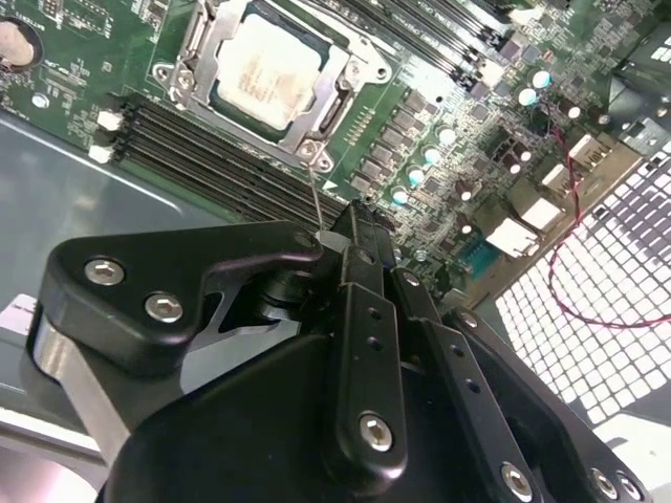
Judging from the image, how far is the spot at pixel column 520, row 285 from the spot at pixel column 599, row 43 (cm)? 12.1 centimetres
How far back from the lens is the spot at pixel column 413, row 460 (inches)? 2.7 inches
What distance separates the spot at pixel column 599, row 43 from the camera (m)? 0.191 metres
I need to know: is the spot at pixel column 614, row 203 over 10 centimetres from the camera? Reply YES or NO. YES
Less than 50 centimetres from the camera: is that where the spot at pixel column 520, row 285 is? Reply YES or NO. YES
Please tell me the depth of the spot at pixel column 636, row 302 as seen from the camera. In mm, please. 159 millimetres
